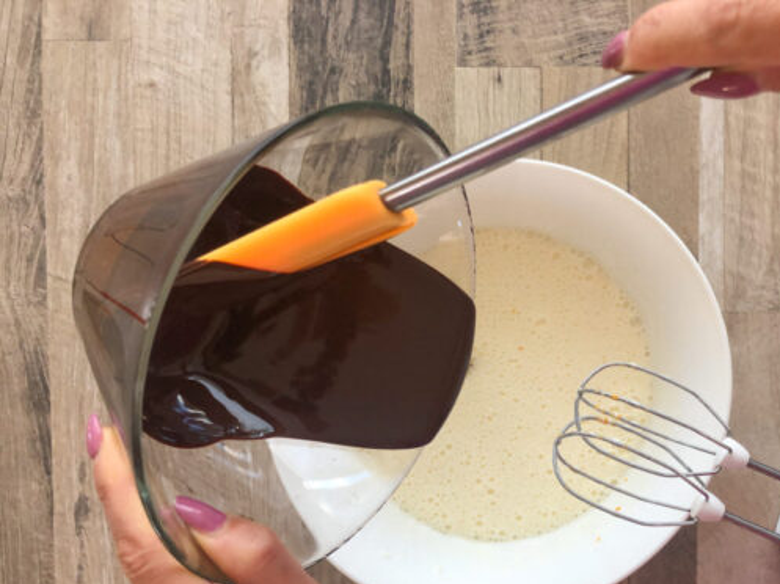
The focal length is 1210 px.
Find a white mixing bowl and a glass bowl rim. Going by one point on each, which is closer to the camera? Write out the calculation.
White mixing bowl: at (594, 534), depth ≈ 62.8 cm
Glass bowl rim: at (192, 237), depth ≈ 41.8 cm
Depths: 41.8 < 62.8
Closer: glass bowl rim
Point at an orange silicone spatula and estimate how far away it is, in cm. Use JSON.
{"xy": [396, 201], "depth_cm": 43.0}
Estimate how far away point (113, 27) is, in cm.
64.4
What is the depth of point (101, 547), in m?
0.658
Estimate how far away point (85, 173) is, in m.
0.647
